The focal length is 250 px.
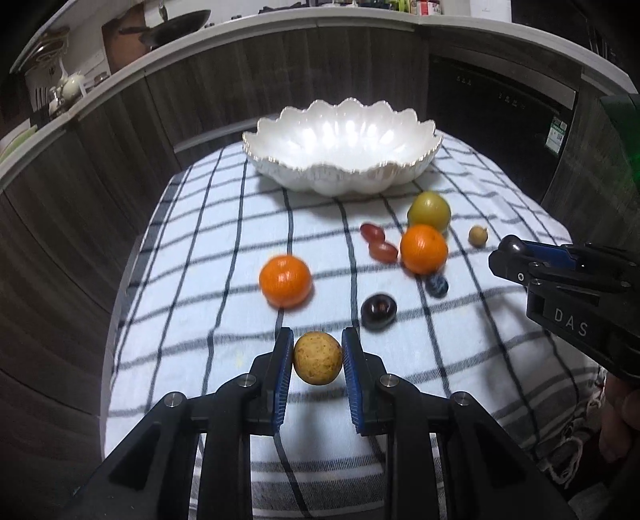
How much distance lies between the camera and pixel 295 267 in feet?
0.641

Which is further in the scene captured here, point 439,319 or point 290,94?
point 290,94

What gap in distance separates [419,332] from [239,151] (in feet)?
1.434

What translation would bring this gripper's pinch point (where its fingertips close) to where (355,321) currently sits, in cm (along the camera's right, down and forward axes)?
(3.2, 0.4, 6.2)

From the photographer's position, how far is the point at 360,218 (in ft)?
0.884

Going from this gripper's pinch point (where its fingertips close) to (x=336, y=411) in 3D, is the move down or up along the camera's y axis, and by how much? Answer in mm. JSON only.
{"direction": "down", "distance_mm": 61}

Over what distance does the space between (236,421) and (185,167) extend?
0.977 meters

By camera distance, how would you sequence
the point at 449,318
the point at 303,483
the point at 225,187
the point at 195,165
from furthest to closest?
the point at 195,165
the point at 225,187
the point at 449,318
the point at 303,483

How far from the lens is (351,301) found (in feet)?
0.673

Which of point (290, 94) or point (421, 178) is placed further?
point (290, 94)

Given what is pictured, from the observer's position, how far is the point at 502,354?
0.152 meters

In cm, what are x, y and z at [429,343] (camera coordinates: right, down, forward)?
(8.8, 5.5, 17.2)

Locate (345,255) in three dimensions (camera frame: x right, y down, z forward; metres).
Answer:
(0.028, -0.016, 0.238)

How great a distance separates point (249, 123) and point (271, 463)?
0.901 meters

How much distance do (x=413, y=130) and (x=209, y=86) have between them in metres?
0.680

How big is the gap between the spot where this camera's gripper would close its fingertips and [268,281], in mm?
76

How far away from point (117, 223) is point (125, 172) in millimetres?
237

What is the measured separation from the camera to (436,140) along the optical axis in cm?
25.8

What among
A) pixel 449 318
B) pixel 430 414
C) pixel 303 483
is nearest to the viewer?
pixel 430 414

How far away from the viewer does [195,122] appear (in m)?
0.661

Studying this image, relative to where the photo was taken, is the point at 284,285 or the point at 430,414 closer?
the point at 430,414

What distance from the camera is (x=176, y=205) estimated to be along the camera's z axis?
1.081 feet

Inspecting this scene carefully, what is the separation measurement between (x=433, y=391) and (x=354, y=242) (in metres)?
0.160

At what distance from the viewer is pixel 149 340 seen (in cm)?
19.5

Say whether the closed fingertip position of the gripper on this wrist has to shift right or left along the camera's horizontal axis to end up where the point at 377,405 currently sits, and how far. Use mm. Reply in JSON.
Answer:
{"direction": "right", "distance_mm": 19}

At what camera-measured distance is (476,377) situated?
147 millimetres

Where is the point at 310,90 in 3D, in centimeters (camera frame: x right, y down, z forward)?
(-2.1, -61.9, 67.0)
